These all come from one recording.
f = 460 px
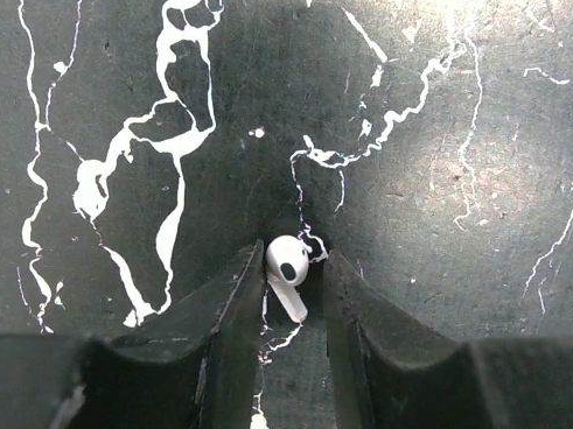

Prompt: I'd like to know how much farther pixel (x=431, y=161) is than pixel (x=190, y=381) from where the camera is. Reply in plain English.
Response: Pixel (x=431, y=161) sits deeper in the scene than pixel (x=190, y=381), by 84 mm.

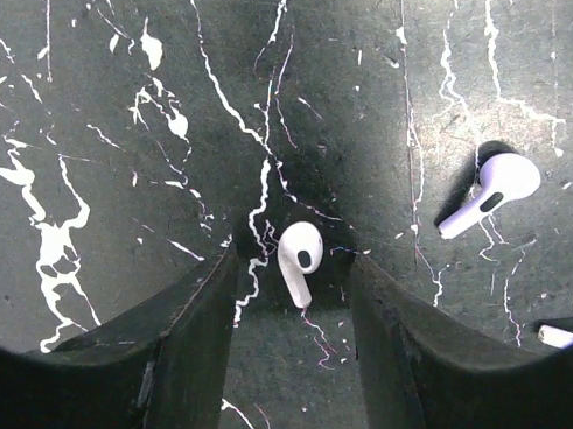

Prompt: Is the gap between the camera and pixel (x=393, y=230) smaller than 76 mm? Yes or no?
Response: No

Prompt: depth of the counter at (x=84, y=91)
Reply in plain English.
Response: From the viewpoint of this photo, the counter at (x=84, y=91) is 135 mm away.

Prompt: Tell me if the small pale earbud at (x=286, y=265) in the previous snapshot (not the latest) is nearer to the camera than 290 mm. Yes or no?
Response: Yes

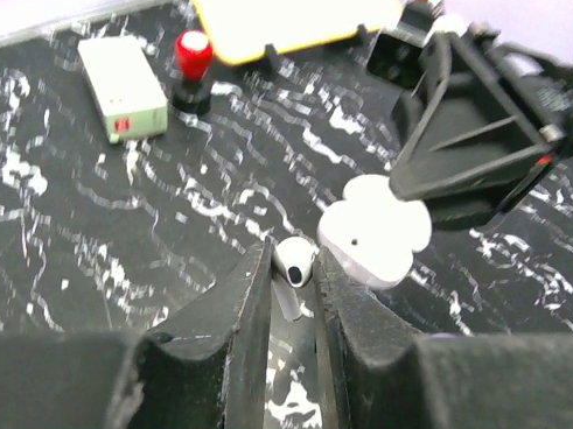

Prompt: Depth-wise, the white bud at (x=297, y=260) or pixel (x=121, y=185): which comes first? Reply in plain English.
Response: Out of the white bud at (x=297, y=260) and pixel (x=121, y=185), closest to the camera is the white bud at (x=297, y=260).

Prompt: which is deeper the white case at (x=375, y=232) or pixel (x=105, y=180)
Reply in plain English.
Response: When the white case at (x=375, y=232) and pixel (x=105, y=180) are compared by camera distance, the farther is pixel (x=105, y=180).

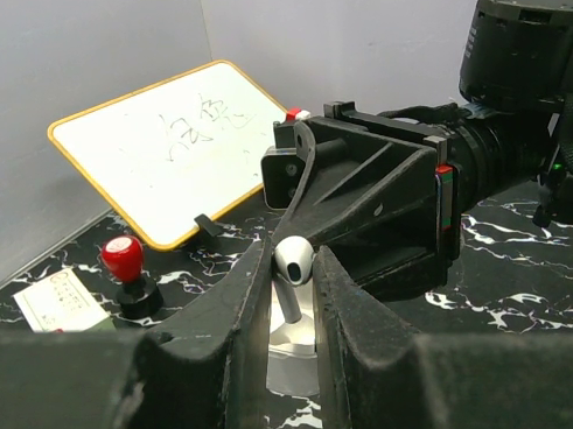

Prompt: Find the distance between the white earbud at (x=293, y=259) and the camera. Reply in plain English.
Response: Along the camera's viewing axis, the white earbud at (x=293, y=259) is 142 mm out.

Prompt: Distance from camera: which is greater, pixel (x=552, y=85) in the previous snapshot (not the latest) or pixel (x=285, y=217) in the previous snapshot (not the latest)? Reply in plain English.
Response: Of pixel (x=552, y=85) in the previous snapshot (not the latest) and pixel (x=285, y=217) in the previous snapshot (not the latest), the camera is farther from pixel (x=285, y=217) in the previous snapshot (not the latest).

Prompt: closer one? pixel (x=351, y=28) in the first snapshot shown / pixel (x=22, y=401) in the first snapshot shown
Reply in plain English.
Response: When pixel (x=351, y=28) in the first snapshot shown and pixel (x=22, y=401) in the first snapshot shown are compared by distance to the camera, the closer is pixel (x=22, y=401) in the first snapshot shown.

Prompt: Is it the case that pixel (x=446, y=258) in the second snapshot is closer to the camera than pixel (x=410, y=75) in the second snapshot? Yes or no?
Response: No

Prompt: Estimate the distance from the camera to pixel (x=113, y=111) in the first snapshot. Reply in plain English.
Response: The range from the camera to pixel (x=113, y=111) in the first snapshot is 138 mm.

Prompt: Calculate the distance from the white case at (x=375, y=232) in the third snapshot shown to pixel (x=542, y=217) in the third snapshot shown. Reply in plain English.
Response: The actual distance between the white case at (x=375, y=232) in the third snapshot shown and pixel (x=542, y=217) in the third snapshot shown is close to 353 mm.

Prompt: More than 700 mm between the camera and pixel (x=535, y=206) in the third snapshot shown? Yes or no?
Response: No

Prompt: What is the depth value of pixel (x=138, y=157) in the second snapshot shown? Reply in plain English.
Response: The range from the camera to pixel (x=138, y=157) in the second snapshot shown is 142 mm.

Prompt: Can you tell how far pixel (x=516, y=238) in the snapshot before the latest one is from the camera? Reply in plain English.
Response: Pixel (x=516, y=238) in the snapshot before the latest one is at a depth of 455 mm.

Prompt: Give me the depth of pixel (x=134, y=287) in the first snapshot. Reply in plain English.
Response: The range from the camera to pixel (x=134, y=287) in the first snapshot is 161 mm.

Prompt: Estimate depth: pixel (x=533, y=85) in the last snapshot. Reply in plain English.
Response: The camera's distance to pixel (x=533, y=85) in the last snapshot comes out to 234 mm.

